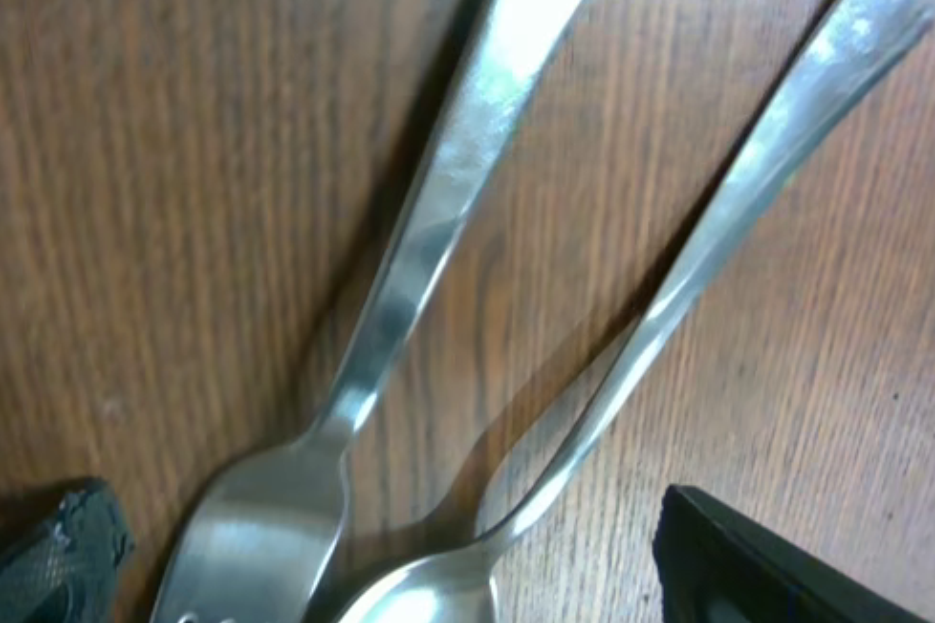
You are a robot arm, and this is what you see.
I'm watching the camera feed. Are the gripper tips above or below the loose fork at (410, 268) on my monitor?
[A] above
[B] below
B
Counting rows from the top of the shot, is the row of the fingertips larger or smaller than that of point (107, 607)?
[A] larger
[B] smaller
B
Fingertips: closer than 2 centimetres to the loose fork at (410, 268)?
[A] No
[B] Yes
A
